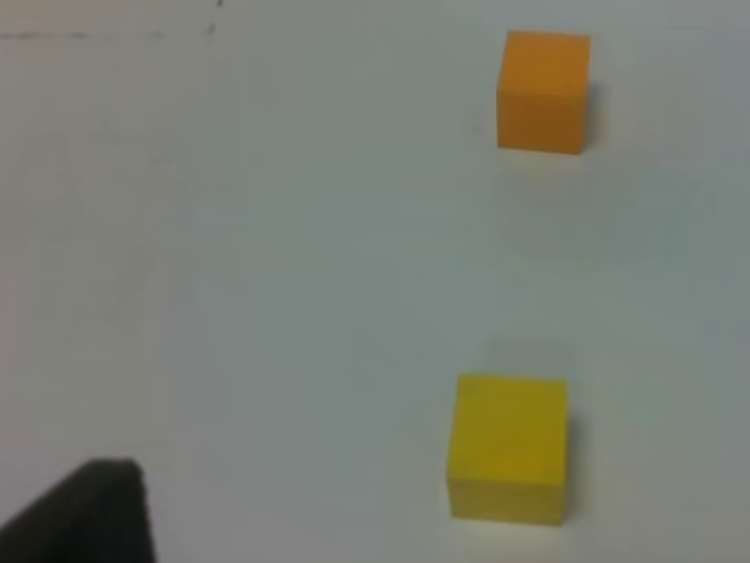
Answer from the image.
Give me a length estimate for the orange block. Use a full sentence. The longest measurement of the orange block is around 4.6 cm.
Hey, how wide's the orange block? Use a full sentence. To grasp the orange block, the gripper must open about 3.3 cm.
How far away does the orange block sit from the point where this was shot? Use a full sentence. From where the picture was taken, the orange block is about 37.0 cm away.
